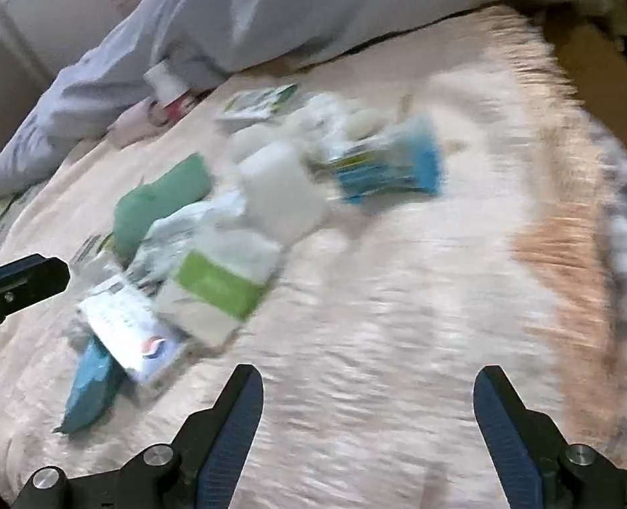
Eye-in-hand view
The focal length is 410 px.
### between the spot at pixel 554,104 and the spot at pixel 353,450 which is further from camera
The spot at pixel 554,104 is farther.

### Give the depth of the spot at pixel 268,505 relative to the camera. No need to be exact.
Looks like 146mm.

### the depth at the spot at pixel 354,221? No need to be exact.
About 250mm from the camera.

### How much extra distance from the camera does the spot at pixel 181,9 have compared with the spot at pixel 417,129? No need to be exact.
by 228mm

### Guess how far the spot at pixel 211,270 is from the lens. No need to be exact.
Approximately 241mm.

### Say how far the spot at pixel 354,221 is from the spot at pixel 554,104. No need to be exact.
Somewhere around 146mm.

